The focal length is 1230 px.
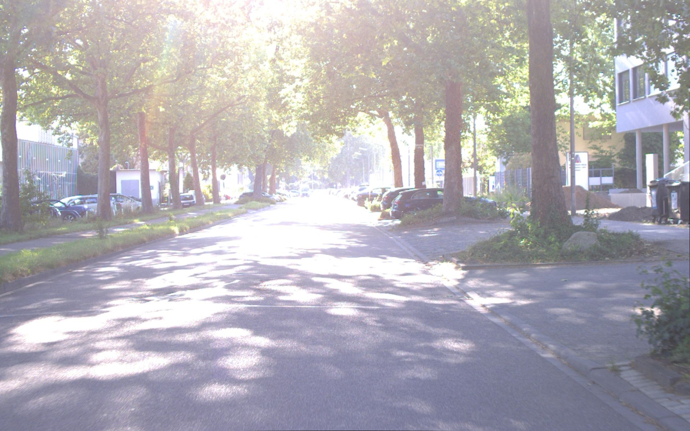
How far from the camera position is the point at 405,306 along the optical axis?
1635 centimetres

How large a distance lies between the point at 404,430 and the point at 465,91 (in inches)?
1510

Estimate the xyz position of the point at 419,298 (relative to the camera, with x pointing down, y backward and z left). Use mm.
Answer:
(1254, -17772, -1113)

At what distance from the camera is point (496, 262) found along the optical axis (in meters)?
23.8

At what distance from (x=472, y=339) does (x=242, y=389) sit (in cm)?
405

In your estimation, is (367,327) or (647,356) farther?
(367,327)

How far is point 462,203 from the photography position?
4538 centimetres

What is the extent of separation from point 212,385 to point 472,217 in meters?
35.7

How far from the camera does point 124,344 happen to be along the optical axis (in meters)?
12.3

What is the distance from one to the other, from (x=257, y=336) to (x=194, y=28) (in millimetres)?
37830

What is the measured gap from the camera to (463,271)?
75.7ft

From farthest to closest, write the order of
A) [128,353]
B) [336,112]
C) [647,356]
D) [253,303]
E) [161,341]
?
[336,112] > [253,303] > [161,341] > [128,353] > [647,356]

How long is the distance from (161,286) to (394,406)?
11.6 m

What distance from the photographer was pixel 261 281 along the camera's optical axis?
66.7 ft

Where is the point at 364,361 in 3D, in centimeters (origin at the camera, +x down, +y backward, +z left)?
(133, -1101, -19)

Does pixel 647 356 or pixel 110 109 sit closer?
pixel 647 356

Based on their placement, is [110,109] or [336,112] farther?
[110,109]

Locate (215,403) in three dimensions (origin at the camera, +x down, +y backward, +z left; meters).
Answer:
(1.35, -8.72, 0.90)

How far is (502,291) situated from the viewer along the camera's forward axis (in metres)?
19.0

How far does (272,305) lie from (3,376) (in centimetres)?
597

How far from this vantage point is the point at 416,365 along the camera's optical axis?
10.8 m

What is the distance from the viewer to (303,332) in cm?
1324

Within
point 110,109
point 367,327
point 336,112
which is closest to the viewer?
point 367,327
